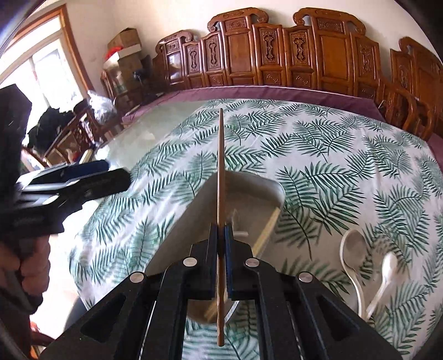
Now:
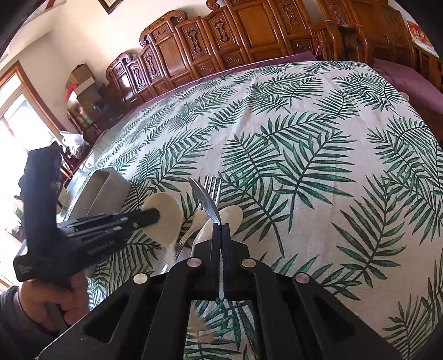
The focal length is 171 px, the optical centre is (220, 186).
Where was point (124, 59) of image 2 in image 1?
[183, 37]
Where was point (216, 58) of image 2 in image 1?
[286, 72]
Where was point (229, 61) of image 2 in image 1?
[298, 79]
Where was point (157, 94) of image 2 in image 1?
[209, 84]
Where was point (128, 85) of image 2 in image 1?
[178, 65]
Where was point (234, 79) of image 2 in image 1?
[342, 118]
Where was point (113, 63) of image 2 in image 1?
[168, 37]
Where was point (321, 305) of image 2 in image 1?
on the gripper
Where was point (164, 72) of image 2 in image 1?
[225, 65]
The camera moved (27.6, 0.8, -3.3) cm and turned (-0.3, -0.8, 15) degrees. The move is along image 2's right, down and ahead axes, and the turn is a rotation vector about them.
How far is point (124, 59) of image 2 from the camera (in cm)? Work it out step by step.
Match in image 1: (183, 37)
Lens distortion: too large to triangulate
Depth: about 112.5 cm
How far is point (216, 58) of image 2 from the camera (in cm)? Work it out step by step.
Match in image 1: (286, 72)
Lens distortion: too large to triangulate
Depth: about 95.3 cm
